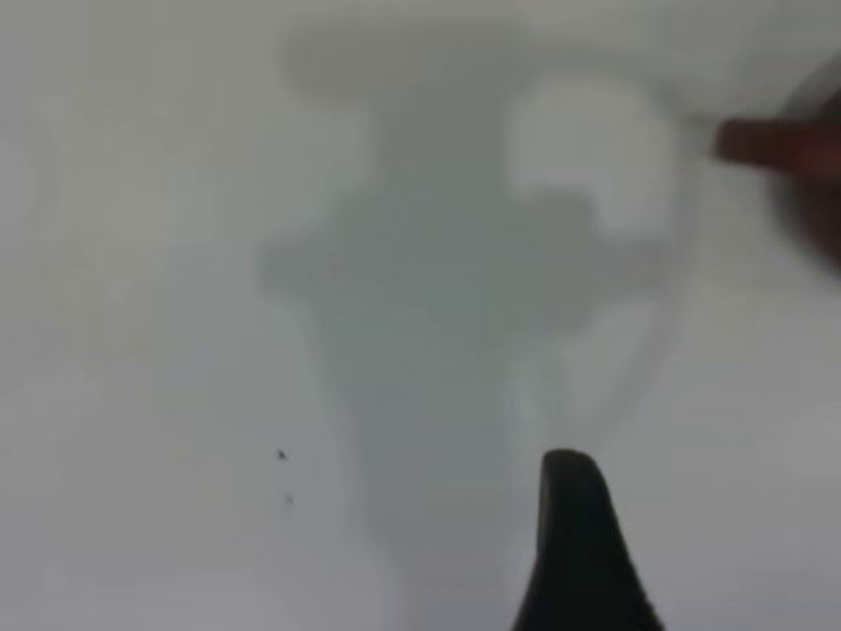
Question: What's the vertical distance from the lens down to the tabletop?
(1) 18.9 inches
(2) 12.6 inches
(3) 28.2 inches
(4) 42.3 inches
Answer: (2)

